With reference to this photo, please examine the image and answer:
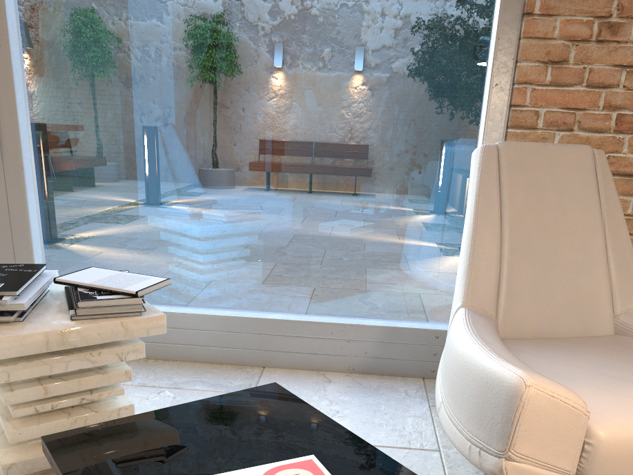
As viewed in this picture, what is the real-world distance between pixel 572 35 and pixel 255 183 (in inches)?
50.2

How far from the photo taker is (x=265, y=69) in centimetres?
246

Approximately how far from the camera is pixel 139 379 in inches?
94.8

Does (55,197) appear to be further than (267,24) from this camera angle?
Yes

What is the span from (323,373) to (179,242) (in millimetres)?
833

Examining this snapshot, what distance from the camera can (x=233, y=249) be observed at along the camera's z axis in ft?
8.49

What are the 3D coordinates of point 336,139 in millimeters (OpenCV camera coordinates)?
(79, -380, 2484)

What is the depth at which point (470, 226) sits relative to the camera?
1922 mm

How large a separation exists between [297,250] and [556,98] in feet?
3.70

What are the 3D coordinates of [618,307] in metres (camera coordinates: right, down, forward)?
(0.98, 0.23, 1.95)

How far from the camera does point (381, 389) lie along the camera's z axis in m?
2.42

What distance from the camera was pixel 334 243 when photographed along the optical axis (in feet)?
8.37

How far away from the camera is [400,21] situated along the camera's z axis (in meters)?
2.40

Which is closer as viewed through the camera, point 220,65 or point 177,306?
point 220,65

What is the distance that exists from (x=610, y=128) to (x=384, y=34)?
902 mm

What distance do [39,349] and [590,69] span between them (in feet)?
6.70

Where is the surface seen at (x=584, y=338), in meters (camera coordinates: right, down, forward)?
(0.85, 0.32, 1.88)

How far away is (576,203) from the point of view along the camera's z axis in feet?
6.56

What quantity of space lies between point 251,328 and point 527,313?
1.18 m

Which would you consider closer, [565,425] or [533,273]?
[565,425]

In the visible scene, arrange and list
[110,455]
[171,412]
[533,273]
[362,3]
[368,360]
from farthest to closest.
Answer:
[368,360] > [362,3] > [533,273] > [171,412] > [110,455]

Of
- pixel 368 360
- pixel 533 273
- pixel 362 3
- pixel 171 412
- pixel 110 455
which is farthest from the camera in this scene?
pixel 368 360

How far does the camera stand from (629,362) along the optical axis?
1604 mm
